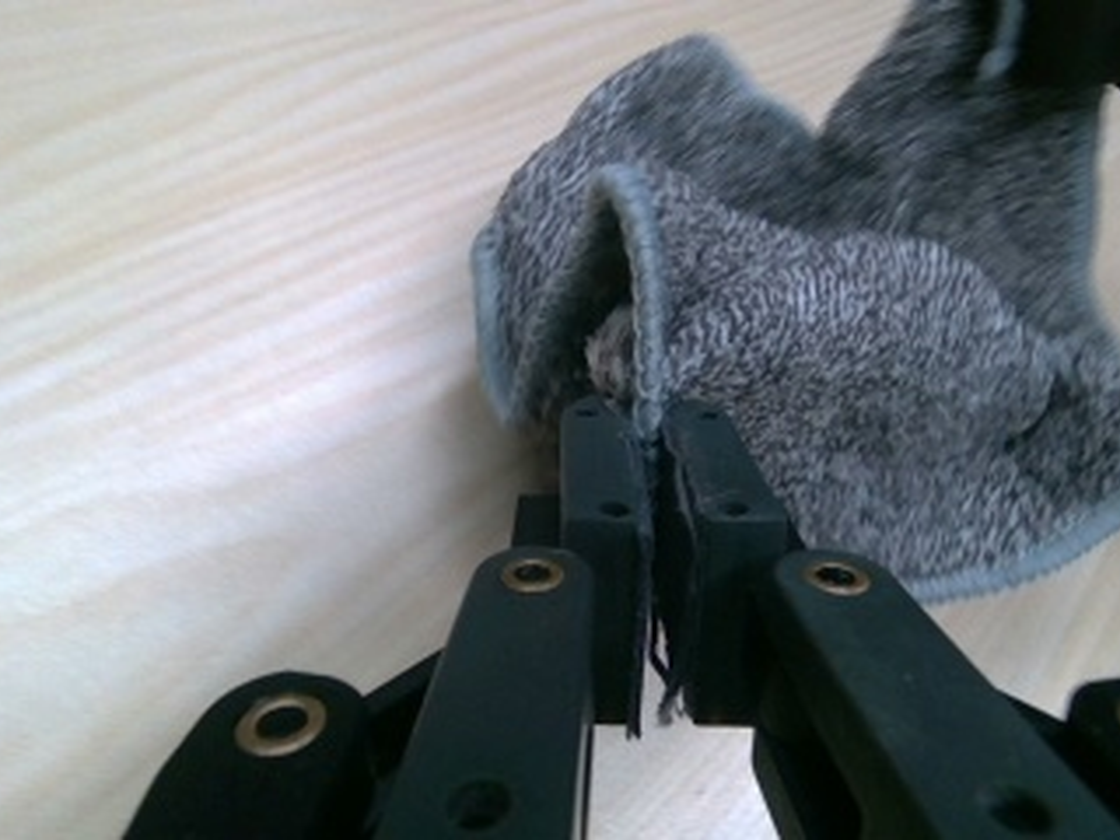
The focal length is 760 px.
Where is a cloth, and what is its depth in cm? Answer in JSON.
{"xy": [824, 278], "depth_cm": 13.5}
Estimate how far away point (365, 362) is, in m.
0.175
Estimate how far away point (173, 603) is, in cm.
13.5
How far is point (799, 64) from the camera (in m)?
0.328
